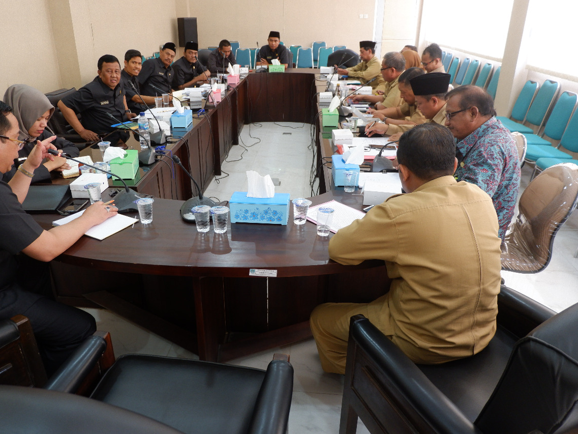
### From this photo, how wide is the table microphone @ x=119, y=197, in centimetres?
11.6

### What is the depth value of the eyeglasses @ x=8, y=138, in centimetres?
172.3

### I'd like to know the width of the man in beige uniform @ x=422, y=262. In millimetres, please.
537

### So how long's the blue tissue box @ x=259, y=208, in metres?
0.220

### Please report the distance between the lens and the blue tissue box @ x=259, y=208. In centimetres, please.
189.2

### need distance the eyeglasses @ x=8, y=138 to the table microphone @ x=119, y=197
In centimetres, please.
49.4

